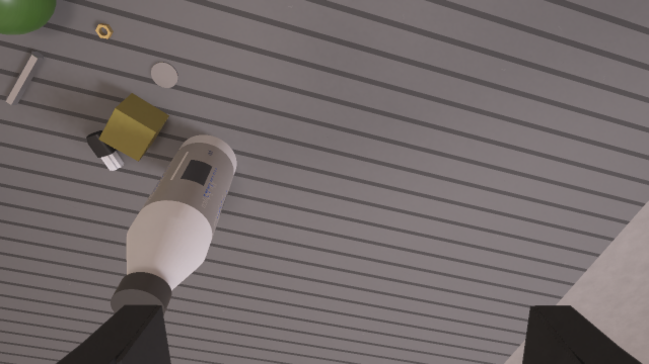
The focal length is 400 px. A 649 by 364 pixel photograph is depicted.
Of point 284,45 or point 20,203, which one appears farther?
point 20,203

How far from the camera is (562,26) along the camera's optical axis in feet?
1.001

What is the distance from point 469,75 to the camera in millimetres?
326

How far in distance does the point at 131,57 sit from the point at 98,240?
21.0cm

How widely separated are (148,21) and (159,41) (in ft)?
0.052

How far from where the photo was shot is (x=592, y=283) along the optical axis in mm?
1605

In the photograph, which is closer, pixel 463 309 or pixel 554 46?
pixel 554 46

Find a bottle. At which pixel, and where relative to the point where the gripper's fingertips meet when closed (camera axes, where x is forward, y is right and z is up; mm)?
(176,223), offset (148, -99, 17)

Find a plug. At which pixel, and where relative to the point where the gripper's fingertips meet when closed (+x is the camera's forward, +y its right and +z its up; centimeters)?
(104,151), offset (24.1, -19.7, 7.0)

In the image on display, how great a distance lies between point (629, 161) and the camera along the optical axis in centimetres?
37.2

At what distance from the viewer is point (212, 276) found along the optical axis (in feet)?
1.472

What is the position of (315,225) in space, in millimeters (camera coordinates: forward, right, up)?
(410, -9, -45)

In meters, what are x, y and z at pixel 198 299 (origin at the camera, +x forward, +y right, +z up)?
(0.469, -0.149, -0.139)

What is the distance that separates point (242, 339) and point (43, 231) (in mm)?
261

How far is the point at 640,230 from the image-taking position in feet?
4.767

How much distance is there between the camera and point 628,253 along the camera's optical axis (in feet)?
4.982

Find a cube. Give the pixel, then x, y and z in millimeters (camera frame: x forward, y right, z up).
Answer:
(133, 126), at (311, -149, 43)

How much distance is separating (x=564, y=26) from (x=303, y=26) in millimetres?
200

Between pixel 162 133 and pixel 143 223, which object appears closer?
pixel 143 223

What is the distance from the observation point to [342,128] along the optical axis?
0.350 metres

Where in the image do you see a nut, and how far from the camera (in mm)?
(102,33), 302 mm

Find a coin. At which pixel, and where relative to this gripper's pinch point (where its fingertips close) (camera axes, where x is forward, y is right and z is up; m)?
(164, 74), offset (0.214, -0.134, 0.129)
